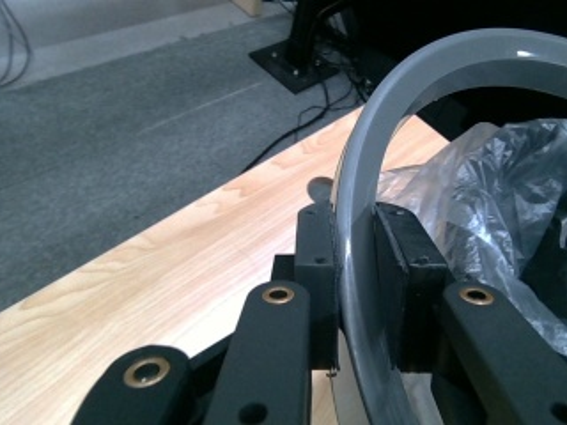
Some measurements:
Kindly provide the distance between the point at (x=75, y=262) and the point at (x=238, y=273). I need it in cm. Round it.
84 cm

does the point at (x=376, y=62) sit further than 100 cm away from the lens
yes

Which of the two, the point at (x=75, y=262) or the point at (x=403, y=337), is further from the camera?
the point at (x=75, y=262)

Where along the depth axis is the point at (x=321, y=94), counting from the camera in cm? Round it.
165 cm

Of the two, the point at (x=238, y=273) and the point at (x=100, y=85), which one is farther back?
the point at (x=100, y=85)

